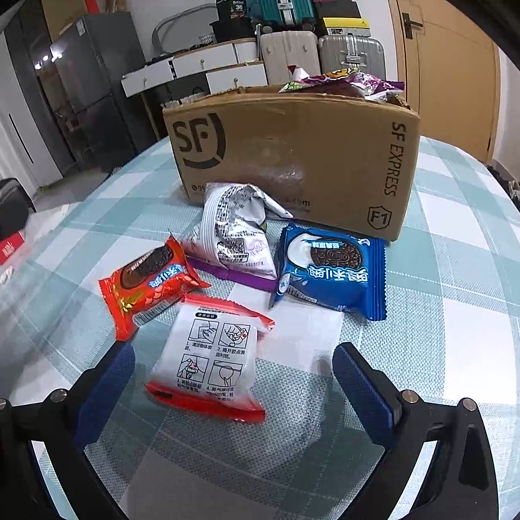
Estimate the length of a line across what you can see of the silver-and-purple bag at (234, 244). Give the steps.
True size ≈ 7.5 cm
Edges: (225, 278), (250, 184)
Apparent size = sqrt((250 - 225)^2 + (278 - 184)^2) = 97 px
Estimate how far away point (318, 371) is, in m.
0.14
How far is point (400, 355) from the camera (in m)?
0.13
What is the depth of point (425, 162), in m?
0.27
